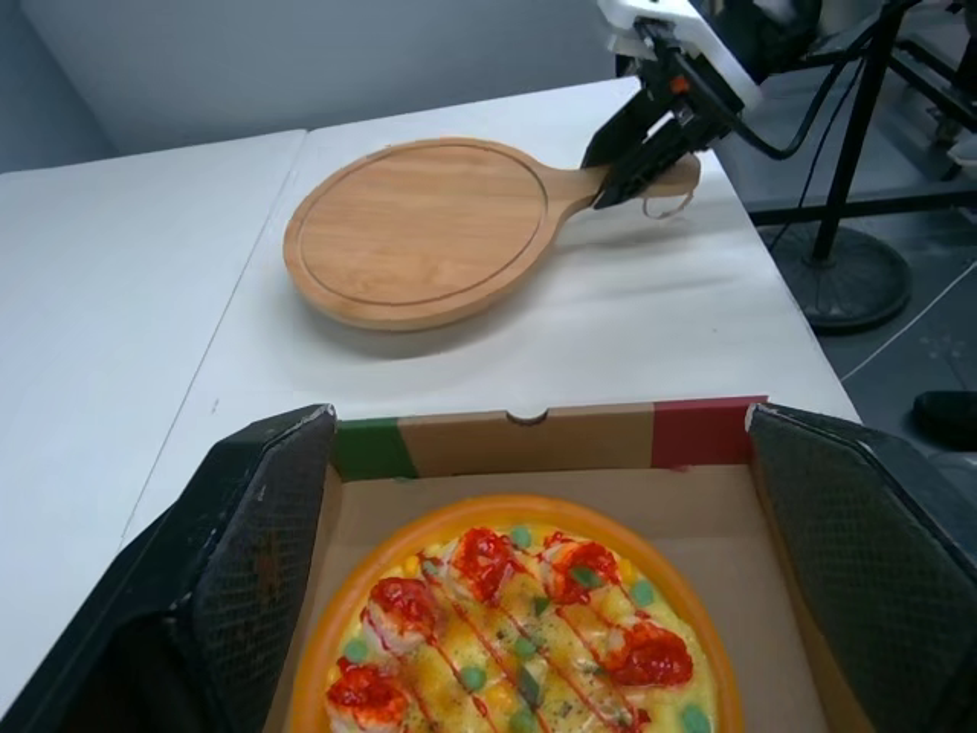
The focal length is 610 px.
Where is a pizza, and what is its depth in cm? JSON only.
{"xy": [504, 629], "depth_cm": 24.1}
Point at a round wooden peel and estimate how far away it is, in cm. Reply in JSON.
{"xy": [425, 229], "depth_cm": 41.8}
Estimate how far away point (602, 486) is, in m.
0.299
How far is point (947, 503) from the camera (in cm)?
6.4
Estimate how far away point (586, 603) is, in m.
0.242
